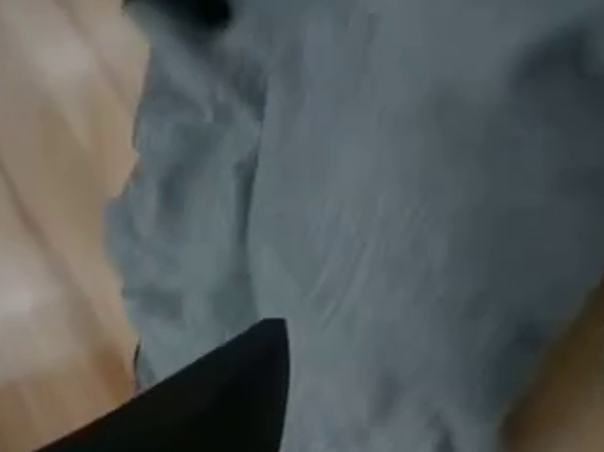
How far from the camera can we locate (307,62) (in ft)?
0.589

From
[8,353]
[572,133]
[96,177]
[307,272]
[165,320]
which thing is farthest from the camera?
[8,353]

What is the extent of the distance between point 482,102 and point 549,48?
19 mm

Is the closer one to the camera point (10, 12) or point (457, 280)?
point (457, 280)

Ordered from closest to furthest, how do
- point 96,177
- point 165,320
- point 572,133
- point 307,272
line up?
1. point 572,133
2. point 307,272
3. point 165,320
4. point 96,177

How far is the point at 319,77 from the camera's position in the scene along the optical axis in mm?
176

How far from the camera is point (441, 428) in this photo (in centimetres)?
16.4

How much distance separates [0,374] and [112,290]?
201 mm

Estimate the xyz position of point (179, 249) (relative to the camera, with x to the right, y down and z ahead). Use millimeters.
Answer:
(-43, 9, 234)

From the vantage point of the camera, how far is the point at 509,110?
134mm

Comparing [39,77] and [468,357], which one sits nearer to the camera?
[468,357]

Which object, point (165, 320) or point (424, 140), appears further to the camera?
point (165, 320)

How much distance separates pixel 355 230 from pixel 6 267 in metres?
0.343

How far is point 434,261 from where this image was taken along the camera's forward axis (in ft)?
0.504

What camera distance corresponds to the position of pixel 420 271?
0.514ft

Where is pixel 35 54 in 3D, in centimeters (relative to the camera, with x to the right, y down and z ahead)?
(-14.3, -9.4, 36.9)

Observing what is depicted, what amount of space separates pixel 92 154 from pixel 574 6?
0.266 meters

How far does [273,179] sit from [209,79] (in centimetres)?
3.9

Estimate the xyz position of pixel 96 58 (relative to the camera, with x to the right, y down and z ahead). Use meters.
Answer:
(-0.096, -0.080, 0.319)

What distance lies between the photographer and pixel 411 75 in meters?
0.153

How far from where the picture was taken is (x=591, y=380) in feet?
0.487

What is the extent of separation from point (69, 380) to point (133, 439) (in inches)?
13.94

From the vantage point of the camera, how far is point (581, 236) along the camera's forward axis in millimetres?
129
